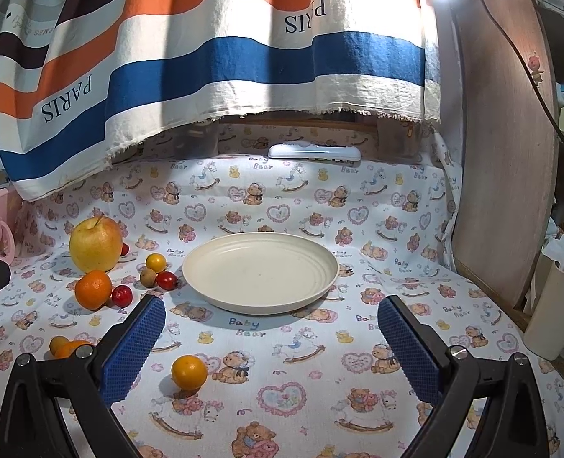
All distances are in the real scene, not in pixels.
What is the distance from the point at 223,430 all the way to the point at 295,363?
0.282ft

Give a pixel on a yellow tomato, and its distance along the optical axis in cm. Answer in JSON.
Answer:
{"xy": [155, 262], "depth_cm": 31.7}

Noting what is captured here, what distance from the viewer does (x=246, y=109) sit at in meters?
0.314

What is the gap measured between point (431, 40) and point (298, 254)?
0.387 m

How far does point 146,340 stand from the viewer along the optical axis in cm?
8.2

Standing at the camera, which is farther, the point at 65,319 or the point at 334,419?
the point at 65,319

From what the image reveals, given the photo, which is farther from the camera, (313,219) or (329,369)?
(313,219)

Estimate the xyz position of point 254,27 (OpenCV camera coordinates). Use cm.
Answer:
(-3.6, -28.3, 27.9)

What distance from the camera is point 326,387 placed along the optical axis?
6.73 inches

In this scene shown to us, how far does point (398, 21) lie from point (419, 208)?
0.999 ft

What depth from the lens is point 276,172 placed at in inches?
14.65

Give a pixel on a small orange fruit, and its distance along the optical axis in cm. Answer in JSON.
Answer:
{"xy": [189, 372], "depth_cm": 15.5}

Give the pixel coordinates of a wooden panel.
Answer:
[501, 149]

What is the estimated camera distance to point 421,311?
10.56 inches

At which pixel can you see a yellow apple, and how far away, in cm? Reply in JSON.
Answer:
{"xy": [96, 244], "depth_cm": 28.2}

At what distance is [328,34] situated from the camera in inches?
10.74

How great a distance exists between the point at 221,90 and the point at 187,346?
0.292 meters

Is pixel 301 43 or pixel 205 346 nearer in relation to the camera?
pixel 205 346

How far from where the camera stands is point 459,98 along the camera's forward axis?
33.9 cm

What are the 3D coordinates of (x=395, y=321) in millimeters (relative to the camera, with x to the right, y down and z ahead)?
(45, 37, 90)

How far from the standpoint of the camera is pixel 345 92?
0.297m

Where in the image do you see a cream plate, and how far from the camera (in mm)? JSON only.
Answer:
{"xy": [260, 270], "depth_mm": 337}

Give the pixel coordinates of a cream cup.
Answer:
[556,308]
